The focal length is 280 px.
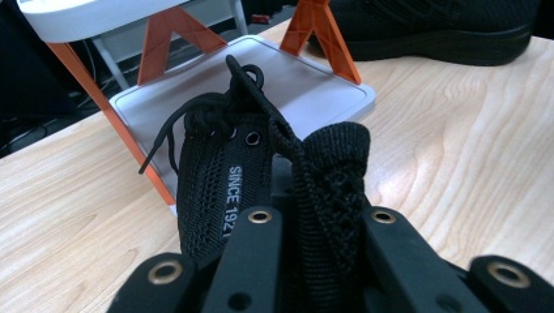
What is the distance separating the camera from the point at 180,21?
0.38m

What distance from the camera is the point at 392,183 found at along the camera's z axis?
23.9 cm

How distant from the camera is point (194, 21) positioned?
388 millimetres

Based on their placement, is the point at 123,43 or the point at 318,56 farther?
the point at 123,43

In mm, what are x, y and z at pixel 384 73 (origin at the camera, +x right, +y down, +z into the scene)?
(133, -105, 350)

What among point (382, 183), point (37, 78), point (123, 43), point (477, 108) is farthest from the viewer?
point (123, 43)

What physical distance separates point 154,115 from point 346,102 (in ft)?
0.75

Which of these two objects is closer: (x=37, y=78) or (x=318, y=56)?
(x=318, y=56)

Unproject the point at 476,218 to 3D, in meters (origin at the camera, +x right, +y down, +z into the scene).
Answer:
(0.147, 0.045, 0.207)

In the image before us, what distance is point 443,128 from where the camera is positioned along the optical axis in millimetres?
274

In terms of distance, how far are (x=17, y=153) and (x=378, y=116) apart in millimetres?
427

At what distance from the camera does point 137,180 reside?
0.927 ft

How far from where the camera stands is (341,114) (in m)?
0.29

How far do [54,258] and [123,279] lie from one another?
0.07 m

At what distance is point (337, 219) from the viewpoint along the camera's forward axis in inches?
2.96

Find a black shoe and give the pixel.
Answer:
[248, 176]

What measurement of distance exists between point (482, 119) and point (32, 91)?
5.746ft

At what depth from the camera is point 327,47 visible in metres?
0.33
